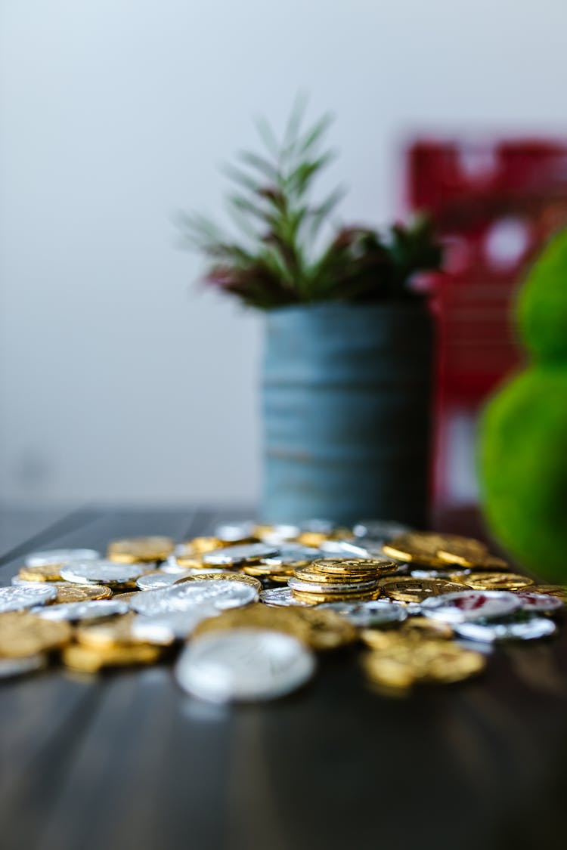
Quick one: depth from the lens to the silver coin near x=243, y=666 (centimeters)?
28.2 cm.
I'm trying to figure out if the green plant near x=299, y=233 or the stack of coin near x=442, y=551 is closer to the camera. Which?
The stack of coin.
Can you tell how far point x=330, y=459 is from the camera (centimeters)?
51.8 cm.
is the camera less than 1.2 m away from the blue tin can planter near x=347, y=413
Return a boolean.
True
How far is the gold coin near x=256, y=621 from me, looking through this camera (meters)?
0.304 m.
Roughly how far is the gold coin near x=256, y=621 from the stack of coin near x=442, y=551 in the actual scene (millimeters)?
119 mm.
